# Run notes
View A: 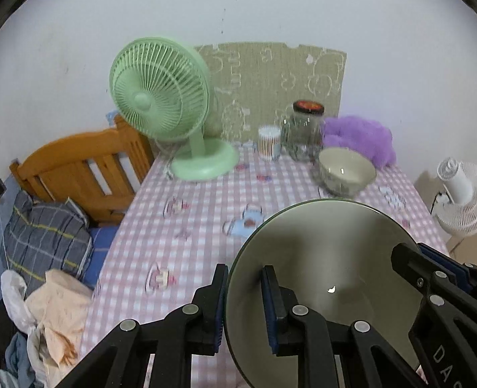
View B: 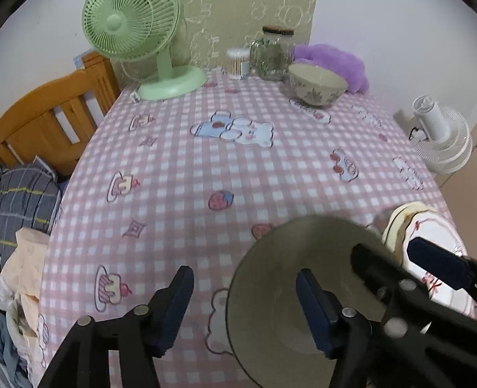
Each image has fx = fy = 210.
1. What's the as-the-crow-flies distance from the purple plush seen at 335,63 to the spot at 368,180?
The distance from the purple plush seen at 335,63 to the spot at 368,180 is 347 millimeters.
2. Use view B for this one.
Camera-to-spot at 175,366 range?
The distance from the camera to the spot at 175,366 is 140 millimeters.
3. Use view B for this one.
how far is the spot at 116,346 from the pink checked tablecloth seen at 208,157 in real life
The vector from the pink checked tablecloth seen at 208,157 to the spot at 116,346 has a length of 261 millimeters.
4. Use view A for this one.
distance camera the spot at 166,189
Relative to the camera, the spot at 166,189 sits at a depth of 447 millimeters.
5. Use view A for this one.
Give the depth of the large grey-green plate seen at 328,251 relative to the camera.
The z-distance from the camera to the large grey-green plate seen at 328,251 is 131 millimeters.
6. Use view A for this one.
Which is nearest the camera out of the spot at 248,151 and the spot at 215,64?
Between the spot at 248,151 and the spot at 215,64, the one closer to the camera is the spot at 215,64.
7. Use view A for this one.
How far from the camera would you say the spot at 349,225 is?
The camera sees the spot at 349,225 at a depth of 124 millimeters.
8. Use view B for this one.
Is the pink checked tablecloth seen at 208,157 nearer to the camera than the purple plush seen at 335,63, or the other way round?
Comparing the purple plush seen at 335,63 with the pink checked tablecloth seen at 208,157, the nearer to the camera is the pink checked tablecloth.
